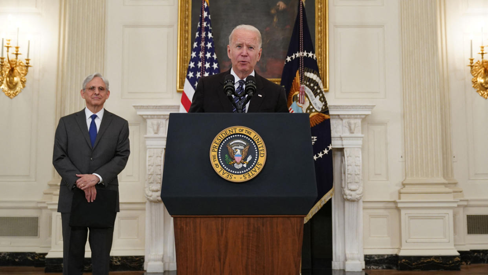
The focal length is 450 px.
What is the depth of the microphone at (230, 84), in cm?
209.0
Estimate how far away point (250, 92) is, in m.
2.074
